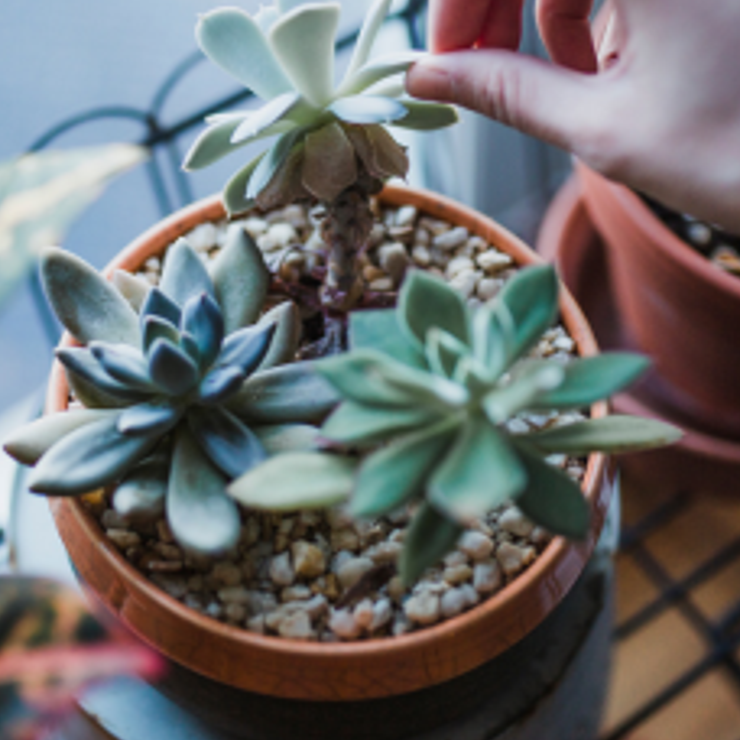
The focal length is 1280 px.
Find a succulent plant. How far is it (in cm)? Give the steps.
Pixel: (456, 417)
Edge pixels: (232, 485), (644, 365)
Apparent span = √((644 - 232)² + (485 - 365)²) = 429 px
Real span ≈ 9.8 cm
Distance = focal length × real span / apparent span = 1280 × 9.8 / 429 = 29.2 cm
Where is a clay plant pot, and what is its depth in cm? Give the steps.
Pixel: (332, 660)
Edge pixels: (124, 621), (611, 491)
Apparent span = √((611 - 124)² + (621 - 491)²) = 504 px
Real span ≈ 12.6 cm
Distance = focal length × real span / apparent span = 1280 × 12.6 / 504 = 32.0 cm
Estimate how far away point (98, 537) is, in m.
0.33
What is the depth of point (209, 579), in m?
0.34
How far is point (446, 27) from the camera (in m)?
0.37
